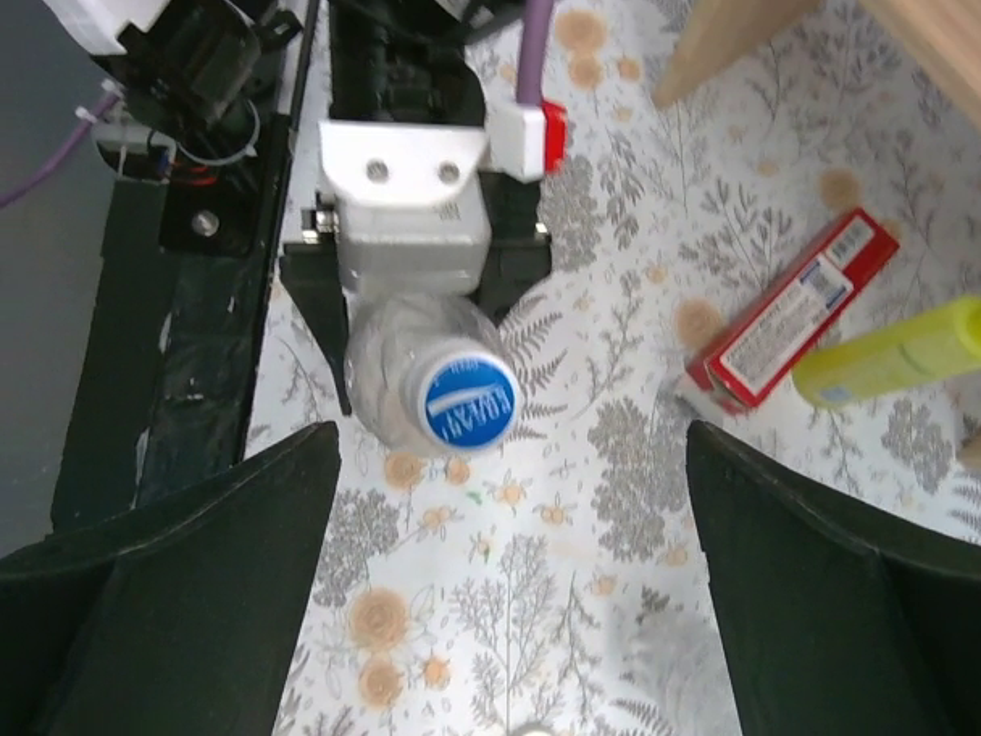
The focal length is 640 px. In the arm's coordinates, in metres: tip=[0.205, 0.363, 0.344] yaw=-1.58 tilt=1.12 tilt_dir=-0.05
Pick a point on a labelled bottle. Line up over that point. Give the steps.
Labelled bottle: at (431, 381)
Going straight down, the gripper lands at: (504, 447)
Offset right in the image ≈ -0.020 m
Offset up in the image ≈ 0.016 m
Image right, in the arm's axes = (cos(yaw), sin(yaw)) = (cos(-1.58), sin(-1.58)) = (-0.009, -1.000)
Image up, in the arm's axes = (-sin(yaw), cos(yaw)) = (1.000, -0.009)
Move = offset right * image right + offset up * image up = -0.020 * (-0.009, -1.000) + 0.016 * (1.000, -0.009) = (0.016, 0.020) m
Target = tip + move = (0.205, 0.363) + (0.016, 0.020) = (0.221, 0.383) m
Length of the move = sqrt(0.016^2 + 0.020^2) = 0.026 m
Lined up already (within 0.02 m)? 0.026 >= 0.02, so no
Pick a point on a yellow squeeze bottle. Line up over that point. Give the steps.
Yellow squeeze bottle: at (970, 333)
Going straight down, the gripper lands at: (504, 447)
Offset right in the image ≈ 0.260 m
Offset up in the image ≈ 0.076 m
Image right, in the arm's axes = (cos(yaw), sin(yaw)) = (cos(-1.58), sin(-1.58)) = (-0.009, -1.000)
Image up, in the arm's axes = (-sin(yaw), cos(yaw)) = (1.000, -0.009)
Move = offset right * image right + offset up * image up = 0.260 * (-0.009, -1.000) + 0.076 * (1.000, -0.009) = (0.074, -0.261) m
Target = tip + move = (0.205, 0.363) + (0.074, -0.261) = (0.279, 0.102) m
Length of the move = sqrt(0.074^2 + (-0.261)^2) = 0.271 m
Lined up already (within 0.02 m)? 0.271 >= 0.02, so no
